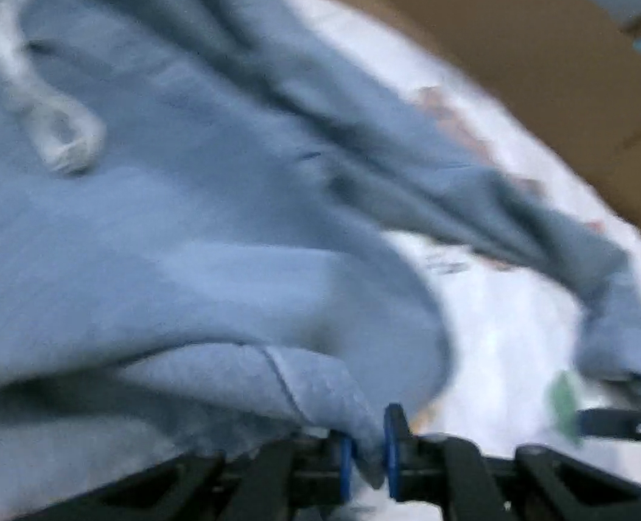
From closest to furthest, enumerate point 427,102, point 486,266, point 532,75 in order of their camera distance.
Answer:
point 486,266 < point 427,102 < point 532,75

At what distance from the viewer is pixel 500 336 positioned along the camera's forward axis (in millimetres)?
331

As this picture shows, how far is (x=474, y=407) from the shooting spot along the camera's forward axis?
0.930 feet

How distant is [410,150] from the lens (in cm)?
35.1

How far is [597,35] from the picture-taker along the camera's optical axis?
1.602 feet

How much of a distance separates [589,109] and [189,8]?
0.564 meters

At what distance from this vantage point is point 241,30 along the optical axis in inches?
12.23

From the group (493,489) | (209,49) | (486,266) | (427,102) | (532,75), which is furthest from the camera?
(532,75)

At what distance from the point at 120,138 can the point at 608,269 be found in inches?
17.99

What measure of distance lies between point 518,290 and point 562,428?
12.9 centimetres

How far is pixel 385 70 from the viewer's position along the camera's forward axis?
0.441 m

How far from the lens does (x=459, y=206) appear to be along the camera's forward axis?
1.178 ft

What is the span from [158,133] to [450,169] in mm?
230

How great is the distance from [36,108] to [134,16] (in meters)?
0.105

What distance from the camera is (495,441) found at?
276 millimetres

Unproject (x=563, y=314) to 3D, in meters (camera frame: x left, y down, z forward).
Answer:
(-0.232, 0.049, 0.384)

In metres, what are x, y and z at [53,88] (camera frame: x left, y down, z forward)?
(0.168, -0.109, 0.229)

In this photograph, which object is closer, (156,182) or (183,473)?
(183,473)

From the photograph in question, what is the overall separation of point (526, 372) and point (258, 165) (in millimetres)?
257

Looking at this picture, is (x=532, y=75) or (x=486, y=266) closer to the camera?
(x=486, y=266)

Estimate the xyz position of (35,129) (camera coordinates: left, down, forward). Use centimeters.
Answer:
(17.1, -8.1, 22.0)

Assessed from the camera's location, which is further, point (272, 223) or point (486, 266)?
point (486, 266)

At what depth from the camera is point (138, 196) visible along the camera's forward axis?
9.10 inches
